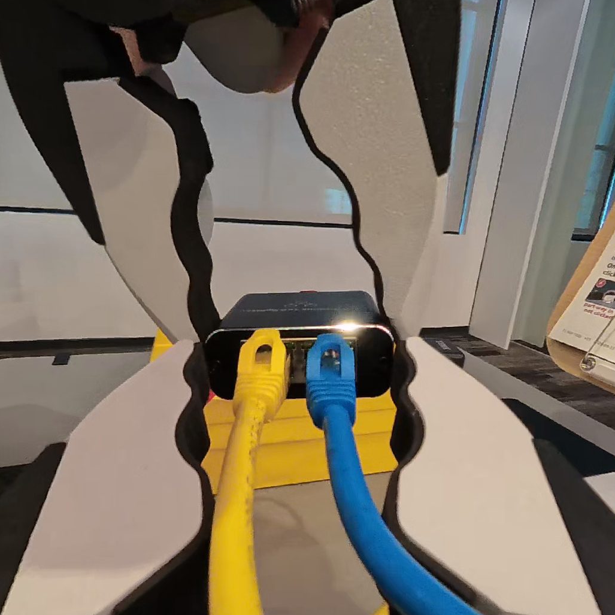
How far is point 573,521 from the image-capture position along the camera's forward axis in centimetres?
7.1

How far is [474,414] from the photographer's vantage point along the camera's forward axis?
0.313ft

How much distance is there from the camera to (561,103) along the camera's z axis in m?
3.150

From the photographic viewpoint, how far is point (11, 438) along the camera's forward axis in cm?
47.7

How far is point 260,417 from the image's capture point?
100 millimetres

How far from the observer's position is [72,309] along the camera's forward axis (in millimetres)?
2741

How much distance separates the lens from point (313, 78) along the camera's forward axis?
0.119 m

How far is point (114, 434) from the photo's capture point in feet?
0.295

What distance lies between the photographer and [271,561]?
0.337m
